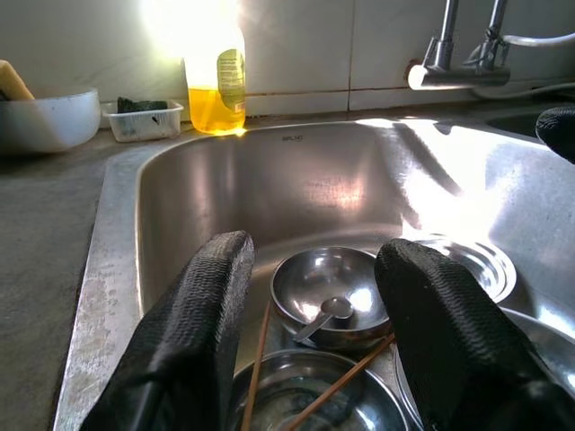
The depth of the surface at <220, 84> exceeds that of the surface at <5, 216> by 0.188 metres.
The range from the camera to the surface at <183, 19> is 0.443 metres.
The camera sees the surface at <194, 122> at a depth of 0.448 metres.
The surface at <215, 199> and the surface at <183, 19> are 0.225 metres apart.
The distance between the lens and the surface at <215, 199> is 0.441 metres.
